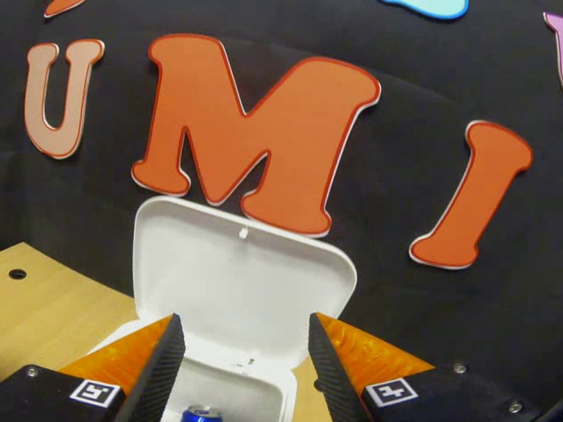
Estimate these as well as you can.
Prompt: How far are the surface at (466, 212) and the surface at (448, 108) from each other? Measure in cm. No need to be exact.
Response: 19 cm

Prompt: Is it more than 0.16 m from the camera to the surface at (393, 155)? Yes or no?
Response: Yes

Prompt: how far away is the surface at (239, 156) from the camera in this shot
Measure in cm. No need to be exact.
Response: 41 cm

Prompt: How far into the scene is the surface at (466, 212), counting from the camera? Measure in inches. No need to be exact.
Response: 16 in

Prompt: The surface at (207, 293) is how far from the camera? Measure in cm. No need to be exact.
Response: 24 cm

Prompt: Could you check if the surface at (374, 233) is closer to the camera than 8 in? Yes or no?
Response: No

